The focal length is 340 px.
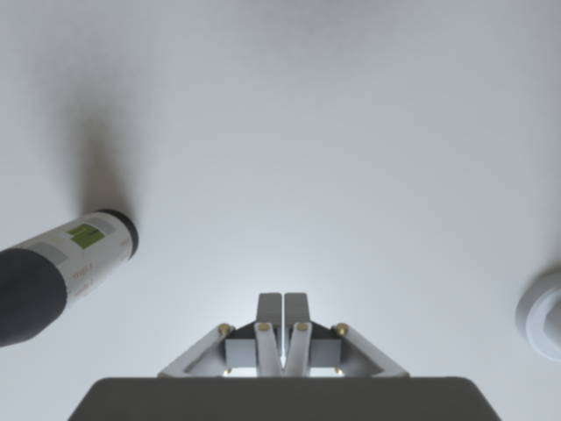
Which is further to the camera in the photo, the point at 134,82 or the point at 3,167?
the point at 3,167

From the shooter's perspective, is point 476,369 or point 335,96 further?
point 476,369

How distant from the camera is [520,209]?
1.059 feet

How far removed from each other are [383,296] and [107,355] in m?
0.31

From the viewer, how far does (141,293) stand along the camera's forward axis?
1.169ft

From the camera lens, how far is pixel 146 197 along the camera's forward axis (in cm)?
33.1

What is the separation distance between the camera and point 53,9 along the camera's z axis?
11.57 inches

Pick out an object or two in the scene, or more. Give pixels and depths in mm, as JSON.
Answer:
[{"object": "bottle", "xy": [60, 270], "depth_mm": 230}]

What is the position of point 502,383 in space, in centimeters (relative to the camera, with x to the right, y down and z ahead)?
(24.2, 18.8, 36.9)

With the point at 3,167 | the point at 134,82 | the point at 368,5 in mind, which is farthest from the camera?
the point at 3,167

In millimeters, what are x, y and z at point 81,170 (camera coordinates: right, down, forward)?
(-191, -38, 327)

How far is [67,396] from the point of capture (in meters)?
0.39

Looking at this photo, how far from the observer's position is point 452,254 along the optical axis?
0.34 m

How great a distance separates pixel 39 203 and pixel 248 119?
0.22 metres

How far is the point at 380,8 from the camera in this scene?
28.6cm

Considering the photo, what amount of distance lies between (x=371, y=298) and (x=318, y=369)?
0.10 m

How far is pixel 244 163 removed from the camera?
0.32 meters

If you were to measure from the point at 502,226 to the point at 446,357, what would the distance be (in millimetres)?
151
